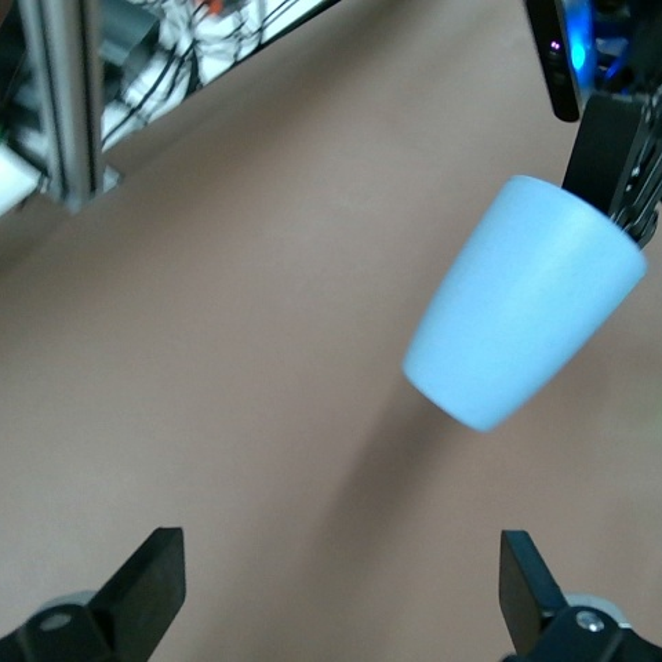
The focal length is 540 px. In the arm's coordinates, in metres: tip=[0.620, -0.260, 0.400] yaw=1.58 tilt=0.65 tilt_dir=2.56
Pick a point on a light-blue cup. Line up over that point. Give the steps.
Light-blue cup: at (546, 268)
Where the gripper would land: (204, 573)
Offset right in the picture ≈ 0.092 m
Offset up in the picture ≈ 0.114 m
Picture right, in the arm's axes = (cos(yaw), sin(yaw)) = (cos(1.58), sin(1.58)) = (-0.009, 1.000)
Picture up, in the arm's axes = (-sin(yaw), cos(yaw)) = (-1.000, -0.009)
Move = offset right × picture right + offset up × picture up = 0.092 × (-0.009, 1.000) + 0.114 × (-1.000, -0.009) = (-0.115, 0.091) m
Goal = tip + move = (0.620, -0.260) + (-0.115, 0.091) = (0.505, -0.169) m
Distance to move = √((-0.115)² + 0.091²) = 0.147 m
Lined up already (within 0.02 m)? 0.147 ≥ 0.02, so no
